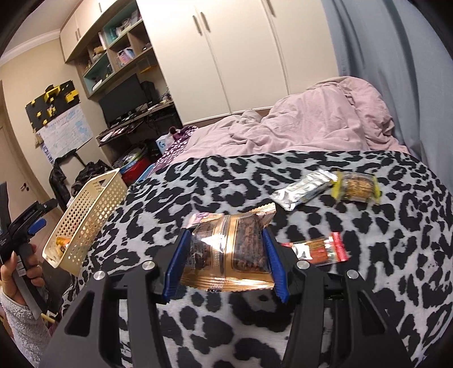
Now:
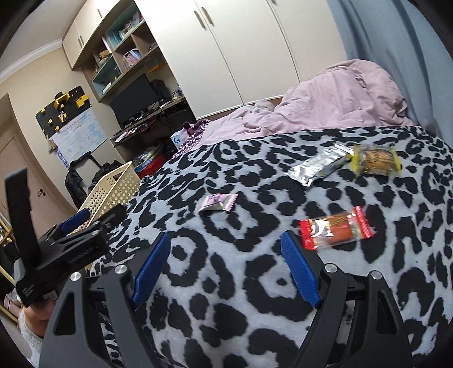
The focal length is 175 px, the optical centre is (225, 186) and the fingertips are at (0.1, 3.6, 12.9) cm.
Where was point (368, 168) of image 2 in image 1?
[349, 195]
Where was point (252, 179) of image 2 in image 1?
[237, 198]
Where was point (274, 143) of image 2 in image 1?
[260, 162]
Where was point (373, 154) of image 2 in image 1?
[354, 183]
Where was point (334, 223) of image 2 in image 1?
[312, 247]
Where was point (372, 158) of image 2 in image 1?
[353, 186]
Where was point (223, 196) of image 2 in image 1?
[210, 215]
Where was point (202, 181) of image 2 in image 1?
[189, 197]
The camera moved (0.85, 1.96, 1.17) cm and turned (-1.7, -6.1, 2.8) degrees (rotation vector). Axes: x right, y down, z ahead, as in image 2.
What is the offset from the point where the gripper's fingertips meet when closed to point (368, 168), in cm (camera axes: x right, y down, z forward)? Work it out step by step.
Same point in image 1: (349, 195)
Lens distortion: too large to triangulate
Depth ~ 15.4 cm
Right of the camera ~ 16.8 cm
Down from the camera ~ -2.1 cm
Offset = (right, down, depth) - fingertips = (16.8, -2.1, 15.4) - (0.1, 3.6, 12.9) = (16.7, -5.7, 2.5) cm
Between the fingers? no
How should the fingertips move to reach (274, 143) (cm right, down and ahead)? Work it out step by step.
Same point in image 1: (260, 162)
Lens distortion: too large to triangulate
Depth ~ 28.6 cm
Right of the camera ~ 8.4 cm
Down from the camera ~ -7.6 cm
Offset = (right, down, depth) - fingertips = (8.4, -7.6, 28.6) - (0.1, 3.6, 12.9) = (8.3, -11.2, 15.7) cm
Between the fingers? no
